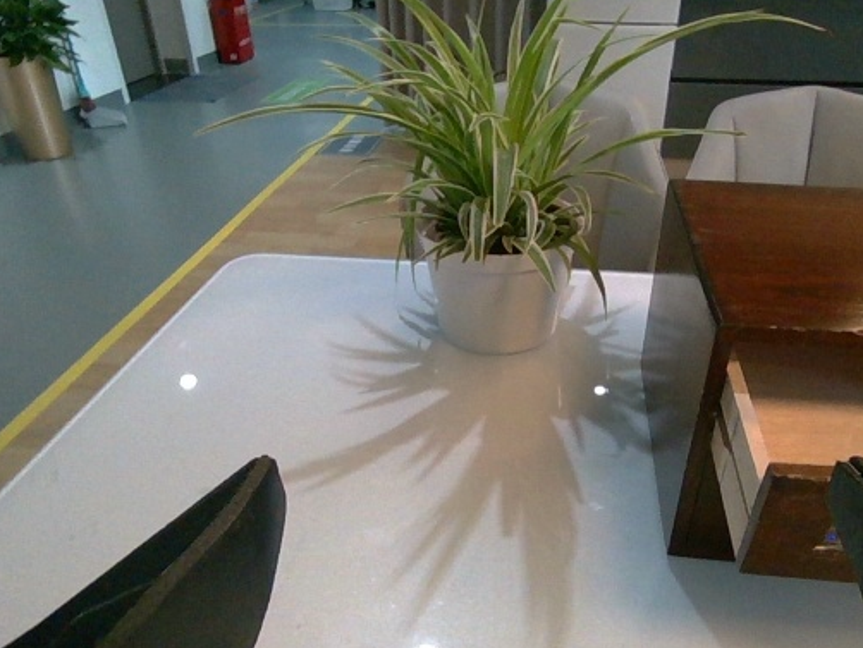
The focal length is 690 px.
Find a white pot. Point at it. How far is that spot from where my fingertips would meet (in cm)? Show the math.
Where the fingertips would meet: at (547, 482), depth ≈ 10.2 cm
White pot: at (497, 306), depth ≈ 70.6 cm
Forward = object depth - fingertip depth = 70.6 - 10.2 = 60.4 cm
Right of the fingertips ≈ 0.2 cm
Down from the fingertips ≈ -5.3 cm
Straight-line distance = sqrt(forward^2 + right^2 + down^2) = sqrt(60.4^2 + 0.2^2 + (-5.3)^2) = 60.6 cm
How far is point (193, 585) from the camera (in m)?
0.075
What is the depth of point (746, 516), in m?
0.357
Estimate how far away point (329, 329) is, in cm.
79.7
